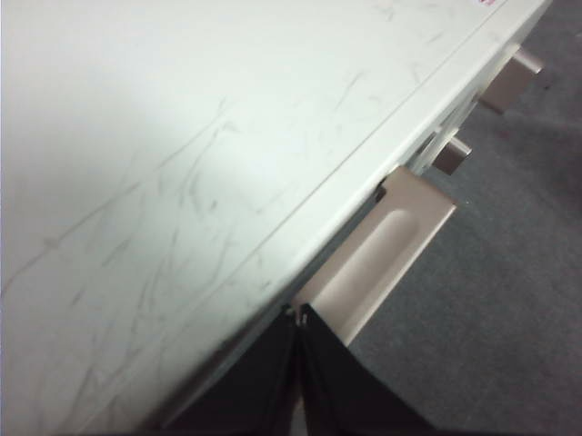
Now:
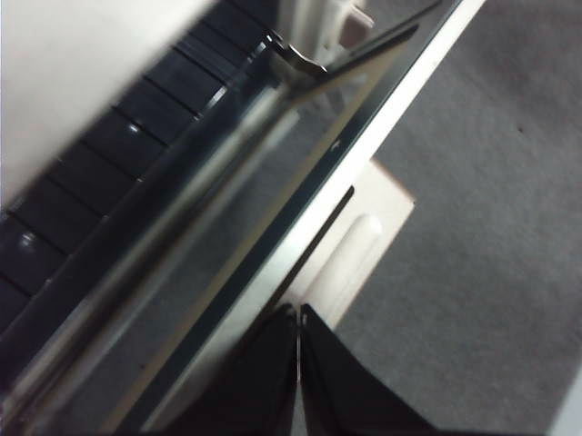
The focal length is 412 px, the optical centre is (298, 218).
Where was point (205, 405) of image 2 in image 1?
on the gripper
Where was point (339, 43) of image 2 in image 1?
[436, 165]
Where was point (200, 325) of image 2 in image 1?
on the gripper
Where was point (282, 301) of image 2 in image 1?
moved
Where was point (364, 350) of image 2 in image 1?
out of view
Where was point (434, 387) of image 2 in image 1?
out of view
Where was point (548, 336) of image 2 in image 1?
out of view
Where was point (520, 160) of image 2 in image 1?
out of view
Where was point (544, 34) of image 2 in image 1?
out of view
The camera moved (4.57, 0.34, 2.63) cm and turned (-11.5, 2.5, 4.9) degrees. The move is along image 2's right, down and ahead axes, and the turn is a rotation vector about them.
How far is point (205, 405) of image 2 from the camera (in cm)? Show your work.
Match in image 1: it moves with the camera, so can't triangulate
Depth ≈ 7.2 cm
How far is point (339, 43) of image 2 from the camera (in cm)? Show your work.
Match in image 1: (436, 165)
Lens distortion: small
Corrected for the turn = (436, 165) rotated by (11.5, -2.5, -4.9) degrees = (414, 67)
Parallax in x = 414 − 339 = 75 px
Pixels from centre = 414 − 298 = 116 px
Depth = (focal length × move right − pixels from centre × move ahead) / parallax = (412 × 4.57 − 116 × 2.63) / 75 = (1882.84 − 305.08) / 75 = 1577.76 / 75 = 21.0 cm
